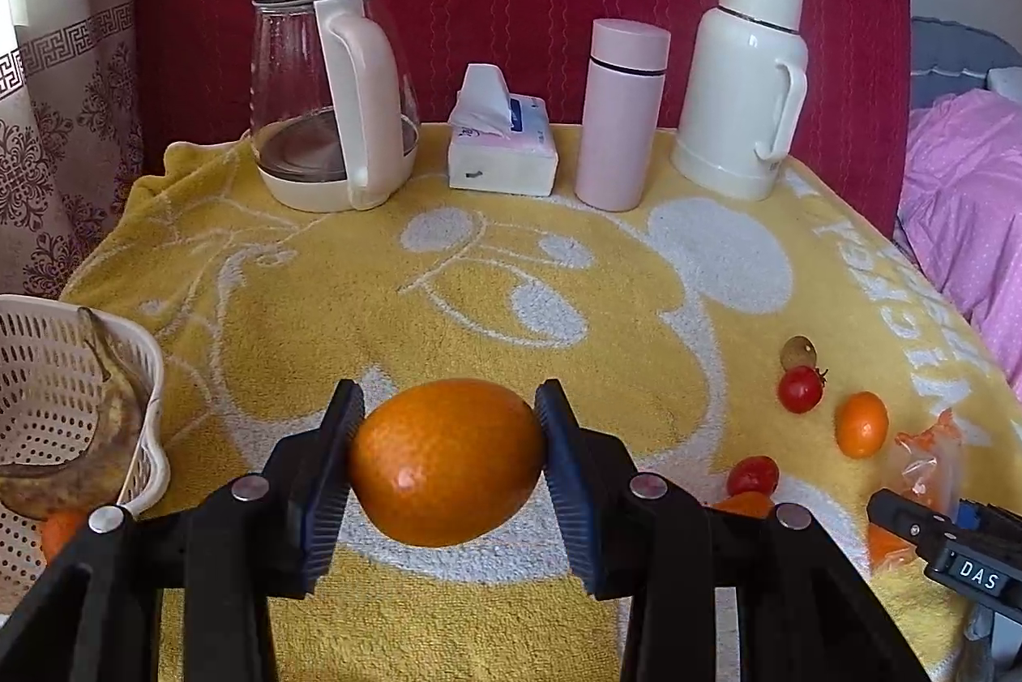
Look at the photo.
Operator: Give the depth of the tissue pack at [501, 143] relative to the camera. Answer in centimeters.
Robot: 41.1
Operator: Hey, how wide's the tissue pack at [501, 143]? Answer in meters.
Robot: 0.090
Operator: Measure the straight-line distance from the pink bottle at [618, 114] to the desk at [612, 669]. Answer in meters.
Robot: 0.371
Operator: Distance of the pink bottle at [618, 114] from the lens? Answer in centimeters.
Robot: 37.0
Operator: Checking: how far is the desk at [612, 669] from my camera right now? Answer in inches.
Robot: 5.8
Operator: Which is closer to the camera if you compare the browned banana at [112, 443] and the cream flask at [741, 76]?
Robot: browned banana
